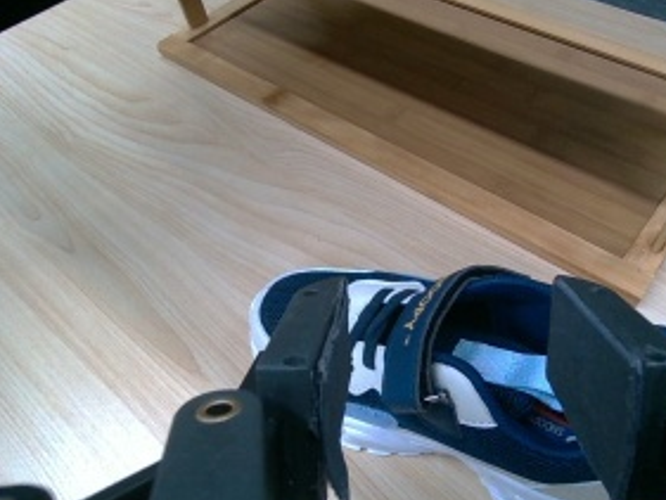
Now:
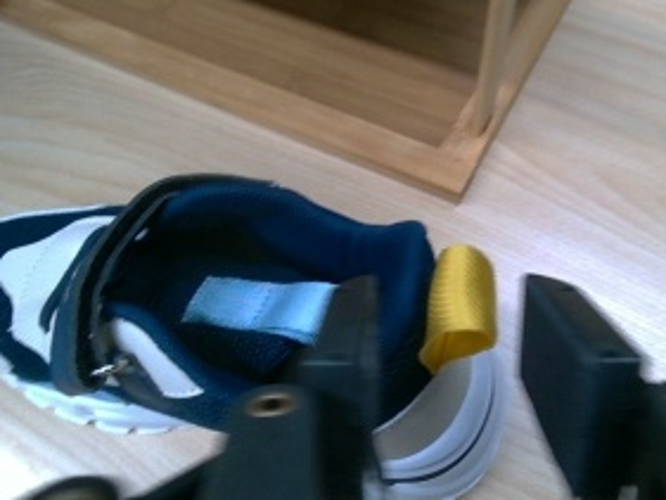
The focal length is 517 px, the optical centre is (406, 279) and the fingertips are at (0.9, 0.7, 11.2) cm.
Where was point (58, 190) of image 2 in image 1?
[307, 248]
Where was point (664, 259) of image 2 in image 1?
out of view
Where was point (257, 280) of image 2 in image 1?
[501, 348]
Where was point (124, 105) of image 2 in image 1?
[360, 188]
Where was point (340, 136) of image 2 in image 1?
[538, 237]
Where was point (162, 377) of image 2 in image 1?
[465, 410]
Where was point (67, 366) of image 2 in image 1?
[411, 390]
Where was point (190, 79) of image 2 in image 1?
[417, 175]
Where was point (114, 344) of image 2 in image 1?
[433, 381]
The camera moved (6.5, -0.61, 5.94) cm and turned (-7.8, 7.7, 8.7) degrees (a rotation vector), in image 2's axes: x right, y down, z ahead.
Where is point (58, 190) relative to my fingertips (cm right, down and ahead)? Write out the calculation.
In image 1: (307, 248)
Lens distortion: small
Without the rotation = (307, 248) rotated by (7.8, -7.7, -8.7) degrees = (221, 196)
Parallax in x = 221 - 58 = 163 px
Pixels from centre = 221 - 406 = -185 px
Depth = (focal length * move right - pixels from centre * move ahead) / parallax = (517 * 6.5 - (-185) * 5.94) / 163 = (3360.5 - (-1098.9)) / 163 = 4459.4 / 163 = 27.4 cm
Right of the camera ≈ -18.7 cm
Down from the camera ≈ -4.8 cm
Offset = (right, down, depth) - fingertips = (-18.7, -4.8, 27.4) - (0.9, 0.7, 11.2) = (-19.6, -5.5, 16.2) cm
Is that point where the fingertips would close? no
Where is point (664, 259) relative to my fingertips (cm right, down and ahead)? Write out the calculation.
In image 1: out of view, so can't triangulate
Depth by eye ≈ 24.1 cm
Right of the camera = (x - centre x) * depth / focal length = (664 - 406) * 24.1 / 517 = 12.0 cm
Down from the camera = (y - centre y) * depth / focal length = (259 - 279) * 24.1 / 517 = -0.9 cm
Offset = (right, down, depth) - fingertips = (12.0, -0.9, 24.1) - (0.9, 0.7, 11.2) = (11.1, -1.6, 12.9) cm
Is that point where the fingertips would close? no
